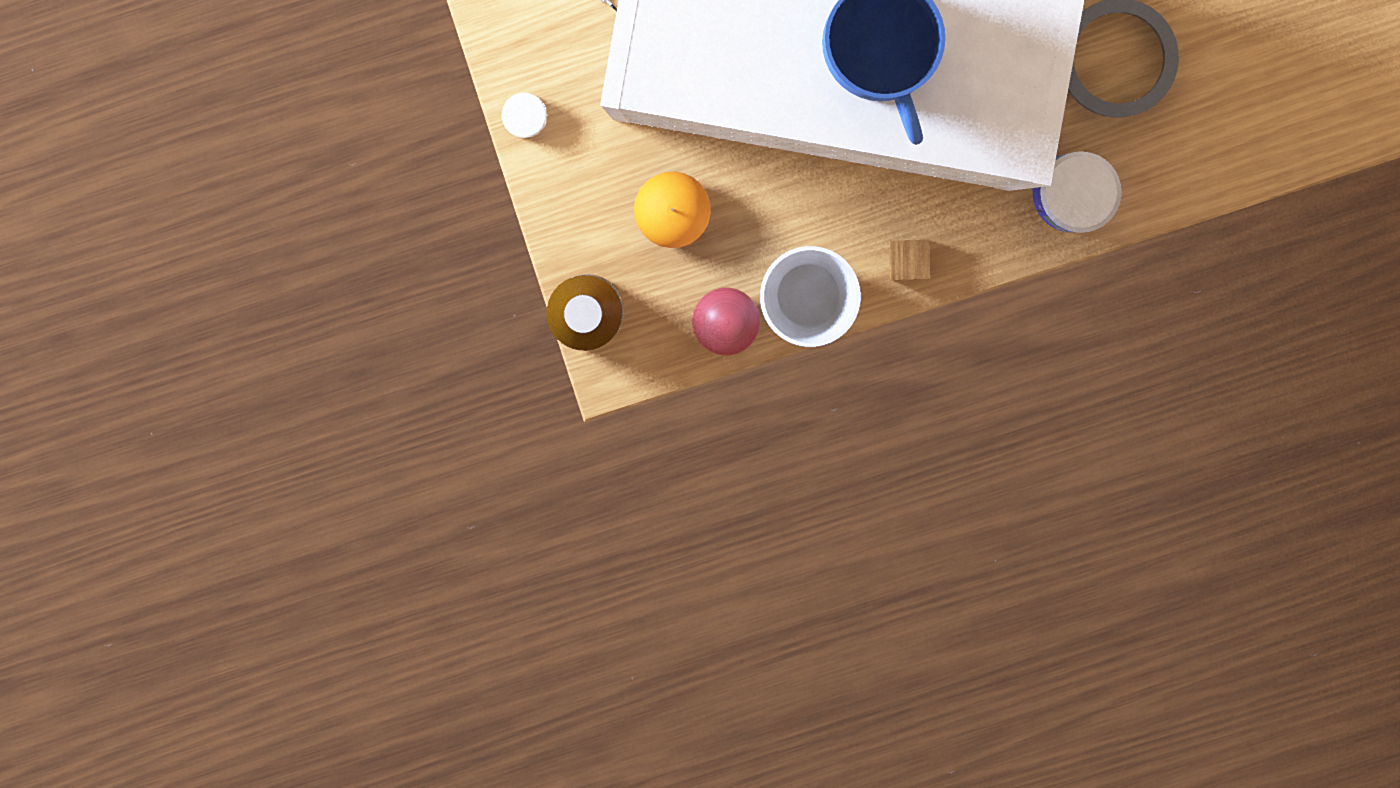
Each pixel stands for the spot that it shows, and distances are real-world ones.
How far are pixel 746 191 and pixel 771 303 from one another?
0.107 meters

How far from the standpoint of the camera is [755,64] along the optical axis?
4.212 meters

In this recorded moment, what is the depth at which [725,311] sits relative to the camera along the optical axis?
4738 millimetres

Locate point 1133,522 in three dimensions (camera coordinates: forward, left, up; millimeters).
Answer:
(5611, -424, -126)

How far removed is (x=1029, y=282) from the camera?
560.4 centimetres

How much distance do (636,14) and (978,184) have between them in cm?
64.3

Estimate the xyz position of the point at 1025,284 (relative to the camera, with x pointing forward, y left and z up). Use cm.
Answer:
(560.4, -31.8, 10.7)

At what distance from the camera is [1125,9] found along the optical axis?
476.1 cm

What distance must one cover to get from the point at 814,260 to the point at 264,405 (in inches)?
39.45

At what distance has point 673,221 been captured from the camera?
4.733 meters

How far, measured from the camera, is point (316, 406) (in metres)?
5.608

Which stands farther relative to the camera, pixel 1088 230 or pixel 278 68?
pixel 278 68

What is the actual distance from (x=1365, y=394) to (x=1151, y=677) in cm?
34.7

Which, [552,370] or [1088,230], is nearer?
[1088,230]

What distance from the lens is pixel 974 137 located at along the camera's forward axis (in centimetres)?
421.3

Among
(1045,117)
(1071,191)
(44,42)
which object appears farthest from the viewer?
(44,42)

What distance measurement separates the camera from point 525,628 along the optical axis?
561.4cm
